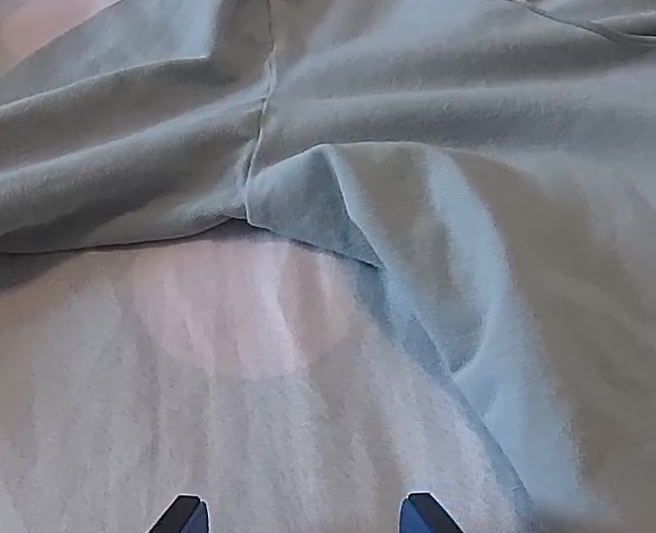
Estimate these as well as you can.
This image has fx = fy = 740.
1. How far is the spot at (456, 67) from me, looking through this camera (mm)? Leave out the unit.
299
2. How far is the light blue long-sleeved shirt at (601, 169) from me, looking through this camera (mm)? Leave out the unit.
261
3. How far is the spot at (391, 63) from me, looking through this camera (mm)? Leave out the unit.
295
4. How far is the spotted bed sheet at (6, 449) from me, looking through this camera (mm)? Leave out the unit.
184
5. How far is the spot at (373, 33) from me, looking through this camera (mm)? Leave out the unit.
316
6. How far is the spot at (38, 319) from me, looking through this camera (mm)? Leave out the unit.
213
